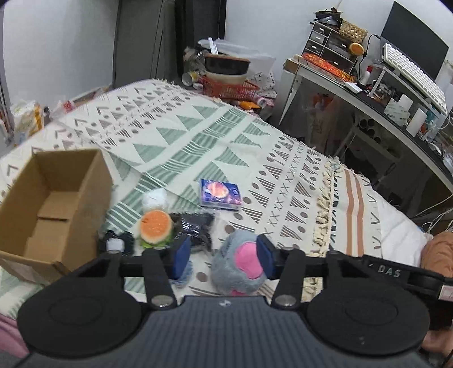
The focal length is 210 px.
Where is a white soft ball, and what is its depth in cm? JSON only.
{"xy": [155, 198], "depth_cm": 32.1}
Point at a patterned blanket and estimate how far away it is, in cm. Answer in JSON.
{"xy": [198, 136], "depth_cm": 50.8}
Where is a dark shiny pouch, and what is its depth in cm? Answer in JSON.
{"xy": [195, 226], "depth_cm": 30.3}
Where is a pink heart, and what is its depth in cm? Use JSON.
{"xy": [241, 266], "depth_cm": 24.5}
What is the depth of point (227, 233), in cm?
33.8
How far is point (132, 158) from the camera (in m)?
0.416
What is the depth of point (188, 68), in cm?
79.2
